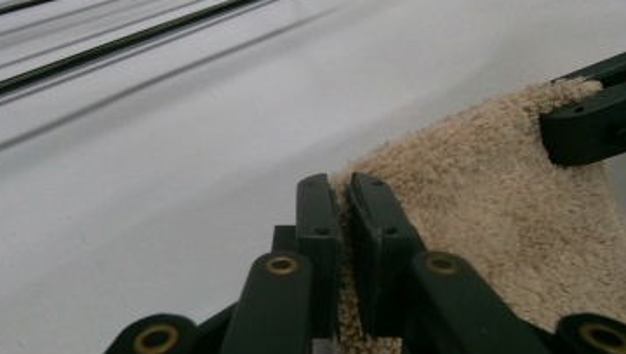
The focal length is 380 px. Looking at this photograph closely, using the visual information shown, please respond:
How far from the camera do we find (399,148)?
113mm

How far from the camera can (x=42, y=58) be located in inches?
6.28

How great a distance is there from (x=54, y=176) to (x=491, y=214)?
0.152 m

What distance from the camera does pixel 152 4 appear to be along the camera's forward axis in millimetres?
189

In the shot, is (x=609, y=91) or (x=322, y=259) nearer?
(x=322, y=259)

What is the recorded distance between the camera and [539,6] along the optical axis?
0.863 feet

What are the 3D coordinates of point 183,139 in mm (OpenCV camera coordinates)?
(-53, -15, 154)

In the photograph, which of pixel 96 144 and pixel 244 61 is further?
pixel 244 61

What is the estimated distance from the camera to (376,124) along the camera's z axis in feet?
0.590

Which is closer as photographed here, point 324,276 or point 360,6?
point 324,276

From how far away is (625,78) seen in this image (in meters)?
0.143

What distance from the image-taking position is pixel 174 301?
4.87 inches

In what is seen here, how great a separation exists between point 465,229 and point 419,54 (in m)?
0.126

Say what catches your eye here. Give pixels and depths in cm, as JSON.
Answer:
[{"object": "towel", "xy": [489, 202], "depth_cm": 11.9}]

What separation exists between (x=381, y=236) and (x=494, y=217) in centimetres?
6.1

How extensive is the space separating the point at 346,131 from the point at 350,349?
0.341ft

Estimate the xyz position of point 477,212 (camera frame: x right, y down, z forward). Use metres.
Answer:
(0.051, 0.011, 0.118)

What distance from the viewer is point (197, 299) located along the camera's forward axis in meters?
0.125
